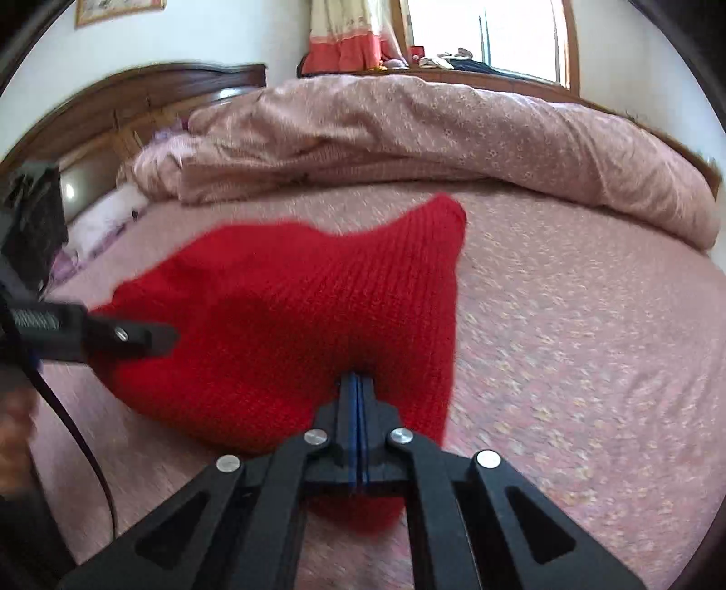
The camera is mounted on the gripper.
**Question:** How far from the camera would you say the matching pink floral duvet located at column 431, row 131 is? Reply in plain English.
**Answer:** Measured from the camera, the matching pink floral duvet located at column 431, row 131 is 327 mm away.

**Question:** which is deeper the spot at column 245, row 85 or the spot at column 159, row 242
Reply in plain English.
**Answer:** Of the spot at column 245, row 85 and the spot at column 159, row 242, the one with the larger depth is the spot at column 245, row 85.

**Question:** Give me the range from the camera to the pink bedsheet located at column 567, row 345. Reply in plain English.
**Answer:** From where the picture was taken, the pink bedsheet located at column 567, row 345 is about 162 mm away.

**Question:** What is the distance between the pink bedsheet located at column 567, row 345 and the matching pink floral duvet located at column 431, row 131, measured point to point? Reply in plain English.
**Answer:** Going straight from the pink bedsheet located at column 567, row 345 to the matching pink floral duvet located at column 431, row 131 covers 332 mm.

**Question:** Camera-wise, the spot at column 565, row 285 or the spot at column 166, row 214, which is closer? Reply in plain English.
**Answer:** For the spot at column 565, row 285 versus the spot at column 166, row 214, closer to the camera is the spot at column 565, row 285.

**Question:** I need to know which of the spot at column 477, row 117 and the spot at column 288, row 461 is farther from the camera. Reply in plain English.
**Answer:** Ranking the spot at column 477, row 117 and the spot at column 288, row 461 by depth, the farther comes out as the spot at column 477, row 117.

